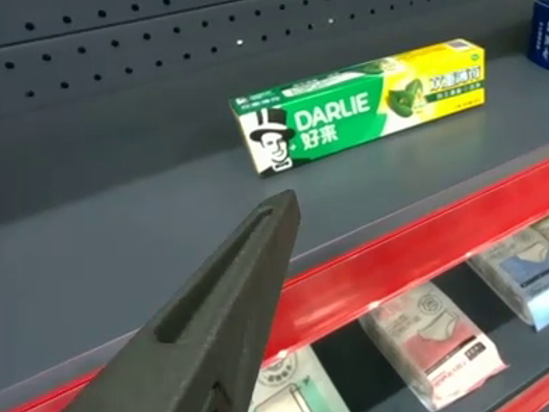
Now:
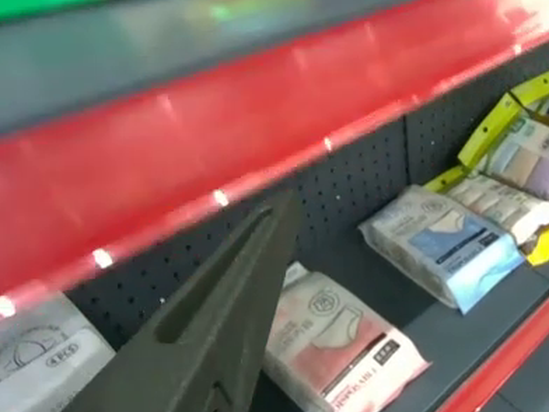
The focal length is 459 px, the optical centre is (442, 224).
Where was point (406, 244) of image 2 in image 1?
[497, 266]
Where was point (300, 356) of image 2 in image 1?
[409, 342]
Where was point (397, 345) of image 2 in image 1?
[483, 347]
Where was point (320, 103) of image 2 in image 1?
[495, 216]
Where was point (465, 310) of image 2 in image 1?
[539, 328]
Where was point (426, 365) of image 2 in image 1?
[504, 366]
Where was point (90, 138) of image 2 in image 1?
[400, 236]
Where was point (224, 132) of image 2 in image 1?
[450, 232]
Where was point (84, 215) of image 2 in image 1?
[390, 270]
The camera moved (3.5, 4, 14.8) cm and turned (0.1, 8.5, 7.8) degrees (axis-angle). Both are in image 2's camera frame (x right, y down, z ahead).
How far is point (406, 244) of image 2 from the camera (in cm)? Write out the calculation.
In image 1: (497, 266)
Lens distortion: small
Without the rotation = (497, 266) rotated by (-0.1, -8.5, -7.8) degrees = (434, 263)
Parallax in x = 434 - 406 = 28 px
Pixels from centre = 434 - 442 = -8 px
Depth = (focal length * move right - pixels from centre * move ahead) / parallax = (459 * 3.5 - (-8) * 14.8) / 28 = (1606.5 - (-118.4)) / 28 = 1724.9 / 28 = 61.6 cm
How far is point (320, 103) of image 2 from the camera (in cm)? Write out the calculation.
In image 1: (495, 216)
Lens distortion: small
Without the rotation = (495, 216) rotated by (-0.1, -8.5, -7.8) degrees = (425, 214)
Parallax in y = 214 - 103 = 111 px
Pixels from centre = 214 - 224 = -10 px
Depth = (focal length * move down - pixels from centre * move ahead) / parallax = (459 * 4 - (-10) * 14.8) / 111 = (1836 - (-148)) / 111 = 1984 / 111 = 17.9 cm
